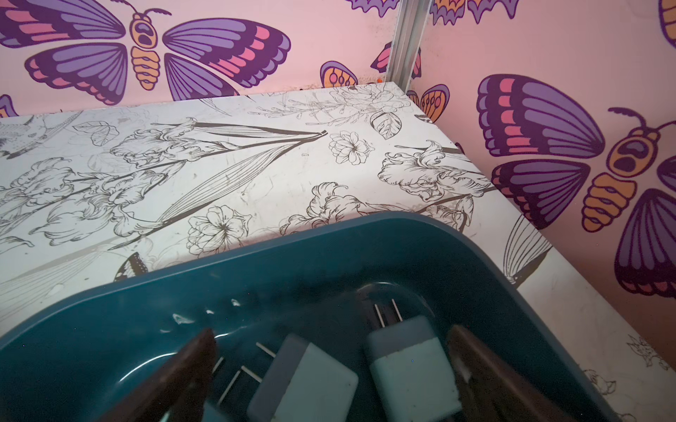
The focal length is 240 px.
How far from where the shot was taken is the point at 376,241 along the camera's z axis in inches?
6.31

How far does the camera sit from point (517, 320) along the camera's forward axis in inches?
4.81

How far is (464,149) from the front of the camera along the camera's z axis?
366 mm

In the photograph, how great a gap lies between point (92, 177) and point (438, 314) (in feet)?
1.182

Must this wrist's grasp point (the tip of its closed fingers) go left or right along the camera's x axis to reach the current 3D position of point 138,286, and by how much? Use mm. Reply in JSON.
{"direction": "left", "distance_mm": 96}

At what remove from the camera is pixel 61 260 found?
19.4 cm

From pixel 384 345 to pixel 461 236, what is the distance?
77 mm

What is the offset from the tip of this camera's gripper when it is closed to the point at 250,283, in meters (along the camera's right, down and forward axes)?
(-0.051, -0.007, 0.049)

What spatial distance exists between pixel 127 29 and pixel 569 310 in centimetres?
57.1

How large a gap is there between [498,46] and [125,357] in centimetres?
44.4

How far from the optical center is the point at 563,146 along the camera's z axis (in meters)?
0.244

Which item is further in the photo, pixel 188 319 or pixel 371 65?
pixel 371 65

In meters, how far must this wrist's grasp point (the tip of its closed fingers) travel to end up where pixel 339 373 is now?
0.051

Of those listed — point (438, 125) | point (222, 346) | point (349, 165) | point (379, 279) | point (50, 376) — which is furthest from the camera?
point (438, 125)

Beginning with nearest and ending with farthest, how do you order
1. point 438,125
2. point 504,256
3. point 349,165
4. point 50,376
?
1. point 50,376
2. point 504,256
3. point 349,165
4. point 438,125

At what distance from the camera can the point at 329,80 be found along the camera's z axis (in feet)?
1.471

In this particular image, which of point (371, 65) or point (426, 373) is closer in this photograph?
point (426, 373)

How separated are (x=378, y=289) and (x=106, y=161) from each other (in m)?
0.326

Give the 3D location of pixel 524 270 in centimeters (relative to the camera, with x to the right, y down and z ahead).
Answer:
(17.2, 5.3, 21.3)

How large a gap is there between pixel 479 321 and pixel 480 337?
0.034 ft

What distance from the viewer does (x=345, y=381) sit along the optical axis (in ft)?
0.427

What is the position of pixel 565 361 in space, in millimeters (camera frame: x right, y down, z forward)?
(104, 65, 106)

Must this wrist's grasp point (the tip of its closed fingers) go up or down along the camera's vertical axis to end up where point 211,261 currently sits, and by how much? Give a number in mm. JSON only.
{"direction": "up", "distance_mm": 23}

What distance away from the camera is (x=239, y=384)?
145 millimetres

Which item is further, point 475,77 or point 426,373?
point 475,77

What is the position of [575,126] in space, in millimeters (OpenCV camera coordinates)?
(237, -74, 231)

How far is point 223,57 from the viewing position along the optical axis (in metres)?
0.374
